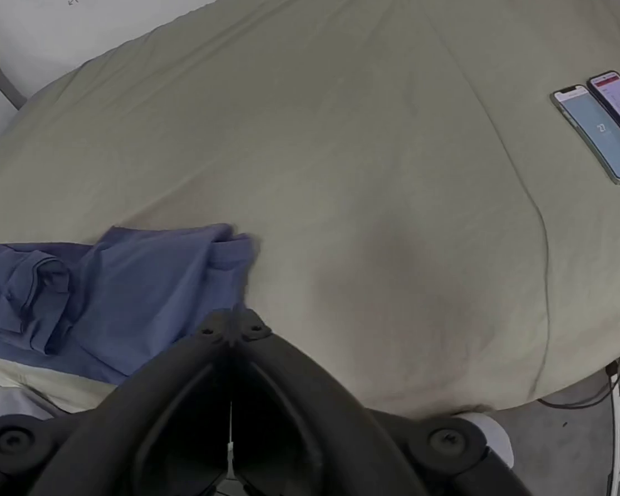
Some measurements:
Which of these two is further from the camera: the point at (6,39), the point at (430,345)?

the point at (6,39)

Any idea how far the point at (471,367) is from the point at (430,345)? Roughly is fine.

4 cm

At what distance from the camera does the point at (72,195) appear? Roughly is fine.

43 cm

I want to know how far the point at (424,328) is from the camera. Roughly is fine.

25 cm

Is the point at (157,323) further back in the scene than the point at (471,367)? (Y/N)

Y

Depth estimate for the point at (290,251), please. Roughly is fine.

30 cm

